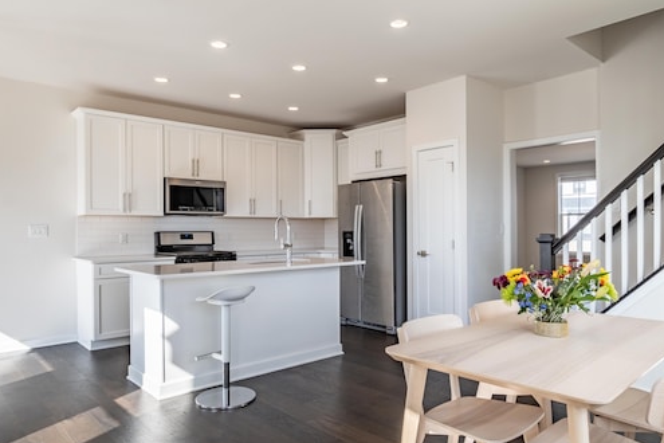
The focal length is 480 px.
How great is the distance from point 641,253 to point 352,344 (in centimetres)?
262

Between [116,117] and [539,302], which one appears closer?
[539,302]

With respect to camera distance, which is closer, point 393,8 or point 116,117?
point 393,8

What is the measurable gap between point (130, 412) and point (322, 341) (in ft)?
5.59

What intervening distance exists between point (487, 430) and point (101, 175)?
4441 millimetres

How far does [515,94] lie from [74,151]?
184 inches

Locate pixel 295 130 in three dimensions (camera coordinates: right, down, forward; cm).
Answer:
(-53, -131, 694)

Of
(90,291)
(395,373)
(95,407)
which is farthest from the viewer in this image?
(90,291)

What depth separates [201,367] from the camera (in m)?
3.49

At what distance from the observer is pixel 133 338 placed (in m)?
3.65

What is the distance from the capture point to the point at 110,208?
4914 millimetres

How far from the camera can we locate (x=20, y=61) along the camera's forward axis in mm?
4108

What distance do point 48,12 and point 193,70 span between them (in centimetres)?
135

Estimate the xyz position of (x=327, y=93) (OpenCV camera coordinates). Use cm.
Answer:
(-4, -138, 516)

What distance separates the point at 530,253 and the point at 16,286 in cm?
881

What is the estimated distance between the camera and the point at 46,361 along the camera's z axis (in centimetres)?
419

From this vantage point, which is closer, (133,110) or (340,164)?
(133,110)

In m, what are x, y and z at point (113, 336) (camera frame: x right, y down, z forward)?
(-2.14, 1.13, 4.66)

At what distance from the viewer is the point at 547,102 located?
482cm

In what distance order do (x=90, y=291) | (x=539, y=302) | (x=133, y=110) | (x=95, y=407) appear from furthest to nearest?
(x=133, y=110), (x=90, y=291), (x=95, y=407), (x=539, y=302)

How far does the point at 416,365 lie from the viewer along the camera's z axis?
176 centimetres

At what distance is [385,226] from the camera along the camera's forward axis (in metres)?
5.26

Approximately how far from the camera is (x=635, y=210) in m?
4.02
